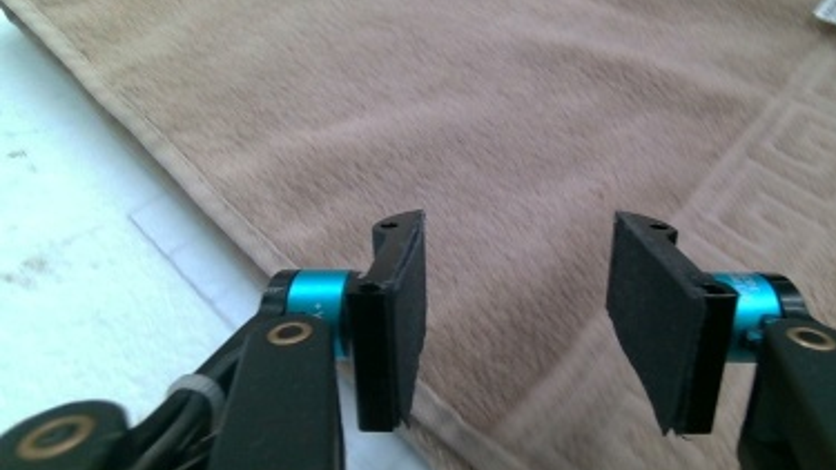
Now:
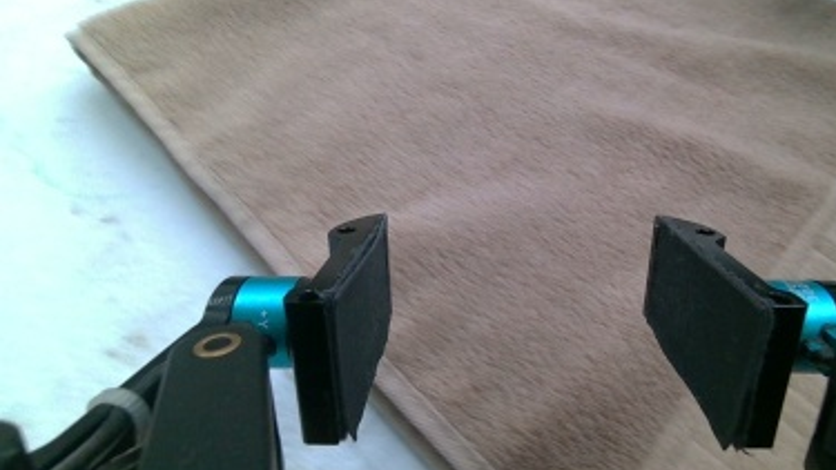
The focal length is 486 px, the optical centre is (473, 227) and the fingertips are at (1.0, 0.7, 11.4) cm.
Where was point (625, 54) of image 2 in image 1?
out of view
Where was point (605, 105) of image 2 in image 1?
[540, 33]
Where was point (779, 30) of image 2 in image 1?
out of view
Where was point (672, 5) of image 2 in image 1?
out of view
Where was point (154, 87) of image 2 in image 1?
[65, 20]
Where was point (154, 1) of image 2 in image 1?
out of view
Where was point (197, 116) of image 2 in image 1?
[112, 49]
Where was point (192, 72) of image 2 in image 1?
[110, 8]
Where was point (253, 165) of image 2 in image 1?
[168, 91]
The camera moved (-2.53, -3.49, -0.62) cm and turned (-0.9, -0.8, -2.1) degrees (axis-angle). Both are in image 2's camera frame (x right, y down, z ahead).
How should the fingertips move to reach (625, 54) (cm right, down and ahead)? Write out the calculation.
In image 1: out of view, so can't triangulate
Estimated depth ≈ 25.4 cm
Right of the camera = (x - centre x) · depth / focal length = (625 - 473) · 25.4 / 486 = 7.9 cm
Down from the camera = (y - centre y) · depth / focal length = (54 - 227) · 25.4 / 486 = -9.0 cm
From the fingertips = (right, down, depth) - fingertips = (7.9, -9.0, 25.4) - (1.0, 0.7, 11.4) = (6.9, -9.7, 14.0) cm
Is that point where the fingertips would close? no
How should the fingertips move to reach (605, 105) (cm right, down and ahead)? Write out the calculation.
In image 1: (540, 33)
Lens distortion: small
Corrected for the turn = (540, 33) rotated by (0.9, 0.8, 2.1) degrees = (555, 26)
Shift in y = 26 - 105 = -79 px
Pixels from centre = 26 - 227 = -201 px
Depth = (focal length · move down - pixels from centre · move ahead) / shift = (486 · (-3.49) - (-201) · (-0.62)) / (-79) = (-1696.14 - 124.62) / (-79) = -1820.76 / (-79) = 23.0 cm
Right of the camera = (x - centre x) · depth / focal length = (605 - 473) · 23.0 / 486 = 6.2 cm
Down from the camera = (y - centre y) · depth / focal length = (105 - 227) · 23.0 / 486 = -5.8 cm
From the fingertips = (right, down, depth) - fingertips = (6.2, -5.8, 23.0) - (1.0, 0.7, 11.4) = (5.2, -6.5, 11.6) cm
Is that point where the fingertips would close? no
